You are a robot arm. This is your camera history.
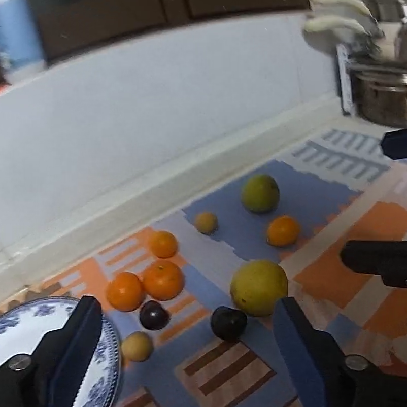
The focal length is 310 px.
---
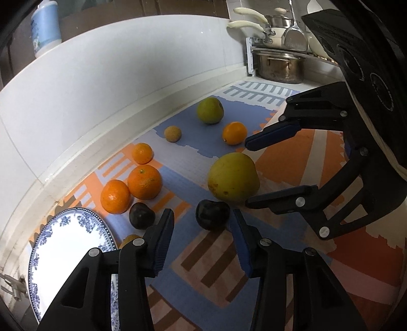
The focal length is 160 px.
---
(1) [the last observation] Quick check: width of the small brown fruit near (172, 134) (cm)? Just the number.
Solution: 2.9
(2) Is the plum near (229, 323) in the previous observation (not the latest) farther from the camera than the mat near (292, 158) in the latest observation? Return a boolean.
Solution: True
